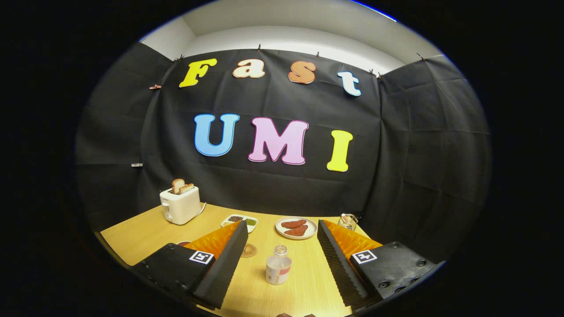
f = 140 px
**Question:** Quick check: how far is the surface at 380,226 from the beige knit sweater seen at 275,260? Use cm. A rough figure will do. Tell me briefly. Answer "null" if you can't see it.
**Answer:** null

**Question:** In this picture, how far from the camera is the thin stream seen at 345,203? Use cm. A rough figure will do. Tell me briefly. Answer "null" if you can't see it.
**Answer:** null

**Question:** How far is the surface at 243,136 from me, looking through this camera? Use cm. A rough figure will do. Use a full sentence.
**Answer:** The distance between the lens and the surface at 243,136 is 84 cm.

**Question:** Distance of the surface at 222,143 from the lens? Use cm. A rough figure will do. Use a full sentence.
**Answer:** The distance between the camera and the surface at 222,143 comes out to 84 cm.

**Question:** Is the white toaster further back in the scene than the surface at 206,179? Reply YES or NO. Answer "null" if you can't see it.
**Answer:** NO

**Question:** From where the camera is, is the plate seen at 296,227 the more distant one compared to the surface at 347,111? Reply YES or NO. Answer "null" if you can't see it.
**Answer:** NO

